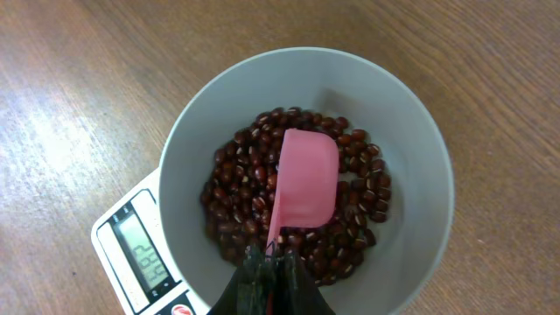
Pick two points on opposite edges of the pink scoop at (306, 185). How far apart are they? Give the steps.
True span: about 4.2 cm
Endpoints: (300, 227), (314, 132)
Apparent span = sqrt((314 - 300)^2 + (227 - 132)^2) = 96 px
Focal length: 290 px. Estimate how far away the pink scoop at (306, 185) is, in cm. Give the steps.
Depth = focal length * true span / apparent span = 290 * 4.2 / 96 = 12.7 cm
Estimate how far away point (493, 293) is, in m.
0.17
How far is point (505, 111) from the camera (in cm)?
18.9
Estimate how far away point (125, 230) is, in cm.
19.9
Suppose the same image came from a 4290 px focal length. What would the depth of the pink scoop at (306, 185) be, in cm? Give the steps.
Depth = focal length * true span / apparent span = 4290 * 4.2 / 96 = 187.7 cm
